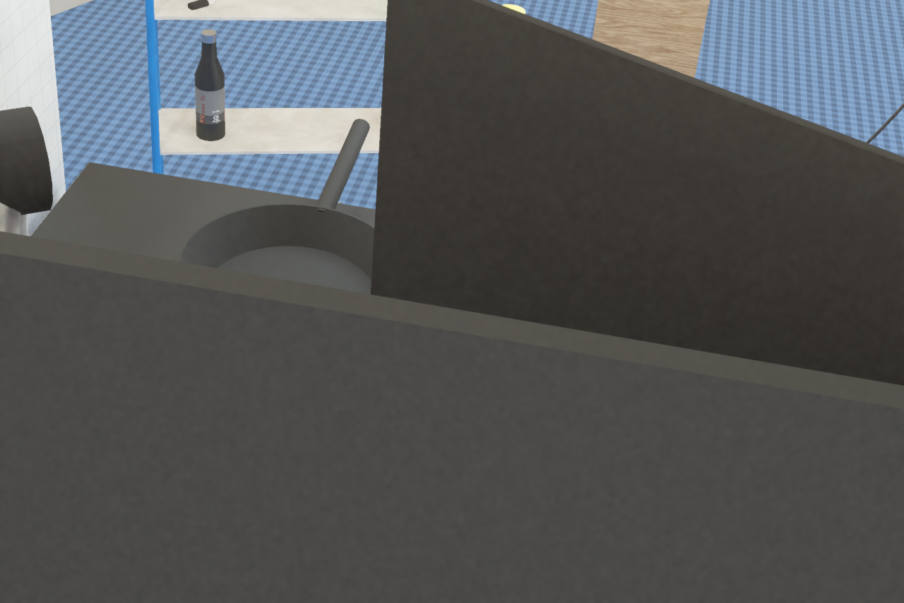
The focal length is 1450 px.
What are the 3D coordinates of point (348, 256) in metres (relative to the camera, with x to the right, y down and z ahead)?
(-0.118, -0.051, 1.647)

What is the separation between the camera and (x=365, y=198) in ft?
11.312

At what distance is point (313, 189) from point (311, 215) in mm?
1820

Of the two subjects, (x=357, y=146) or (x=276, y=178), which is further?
(x=276, y=178)

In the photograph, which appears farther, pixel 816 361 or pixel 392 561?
pixel 816 361

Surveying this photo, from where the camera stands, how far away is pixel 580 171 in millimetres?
1041

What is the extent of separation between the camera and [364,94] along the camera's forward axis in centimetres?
387.9

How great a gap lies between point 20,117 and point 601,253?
1.426 ft

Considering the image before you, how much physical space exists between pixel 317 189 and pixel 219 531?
2.626 metres

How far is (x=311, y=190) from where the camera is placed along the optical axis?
345.7 centimetres

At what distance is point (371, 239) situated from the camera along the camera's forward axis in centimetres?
163.1

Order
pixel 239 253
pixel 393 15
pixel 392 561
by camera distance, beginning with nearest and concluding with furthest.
1. pixel 392 561
2. pixel 393 15
3. pixel 239 253

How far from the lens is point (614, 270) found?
1.062 meters

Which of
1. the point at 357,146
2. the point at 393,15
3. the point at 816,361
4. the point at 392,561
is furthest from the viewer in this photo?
the point at 357,146

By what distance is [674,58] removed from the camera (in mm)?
3073

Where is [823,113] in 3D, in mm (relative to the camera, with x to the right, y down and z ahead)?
(1028, -521, 4006)

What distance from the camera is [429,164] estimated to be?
3.706ft

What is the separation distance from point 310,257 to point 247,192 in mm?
166

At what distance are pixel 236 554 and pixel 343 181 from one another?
2.842ft

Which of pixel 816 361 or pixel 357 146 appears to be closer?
pixel 816 361

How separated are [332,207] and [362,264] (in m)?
0.082

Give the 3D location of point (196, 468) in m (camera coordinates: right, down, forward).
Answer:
(-0.150, 0.098, 0.850)

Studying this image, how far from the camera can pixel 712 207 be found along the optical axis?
0.985 m
